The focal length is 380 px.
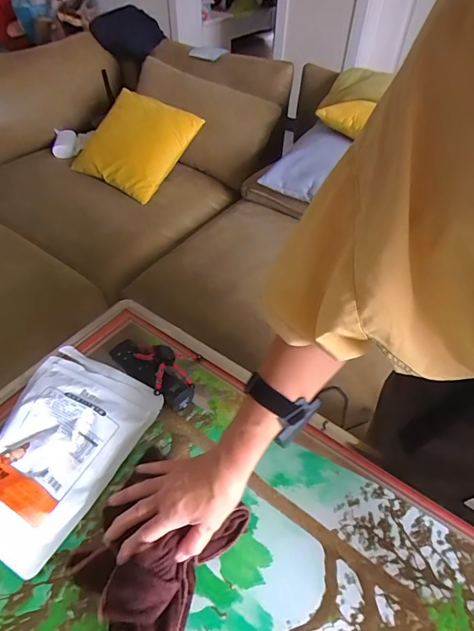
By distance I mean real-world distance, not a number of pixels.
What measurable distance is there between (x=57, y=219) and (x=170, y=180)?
51.5cm

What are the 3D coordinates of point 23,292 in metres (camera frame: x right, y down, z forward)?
(-0.678, -0.074, 1.213)

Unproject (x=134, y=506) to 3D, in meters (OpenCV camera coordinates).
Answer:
(-0.111, 0.207, 0.412)

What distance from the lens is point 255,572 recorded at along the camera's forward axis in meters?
0.416

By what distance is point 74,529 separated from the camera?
0.438 metres

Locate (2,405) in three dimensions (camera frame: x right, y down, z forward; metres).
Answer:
(-0.326, 0.125, 0.530)

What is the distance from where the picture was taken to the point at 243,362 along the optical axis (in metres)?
1.015

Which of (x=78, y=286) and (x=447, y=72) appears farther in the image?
(x=78, y=286)

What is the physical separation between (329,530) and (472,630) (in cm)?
16.0

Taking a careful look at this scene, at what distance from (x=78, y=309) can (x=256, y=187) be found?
0.806m

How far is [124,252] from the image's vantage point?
1.434 metres

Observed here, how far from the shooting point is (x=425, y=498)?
468mm

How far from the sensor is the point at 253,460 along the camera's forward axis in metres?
0.390

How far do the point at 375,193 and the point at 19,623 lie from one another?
51.5 centimetres

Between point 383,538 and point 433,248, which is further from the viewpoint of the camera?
point 383,538

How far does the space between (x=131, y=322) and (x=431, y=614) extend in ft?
1.796

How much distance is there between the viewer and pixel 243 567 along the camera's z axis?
1.373ft

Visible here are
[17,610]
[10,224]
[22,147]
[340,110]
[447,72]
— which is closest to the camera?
[447,72]

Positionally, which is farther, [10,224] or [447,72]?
[10,224]

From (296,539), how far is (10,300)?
114.1 cm

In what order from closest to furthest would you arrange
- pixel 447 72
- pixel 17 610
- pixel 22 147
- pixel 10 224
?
1. pixel 447 72
2. pixel 17 610
3. pixel 10 224
4. pixel 22 147

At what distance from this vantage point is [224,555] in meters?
0.425

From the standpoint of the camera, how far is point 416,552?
430 millimetres
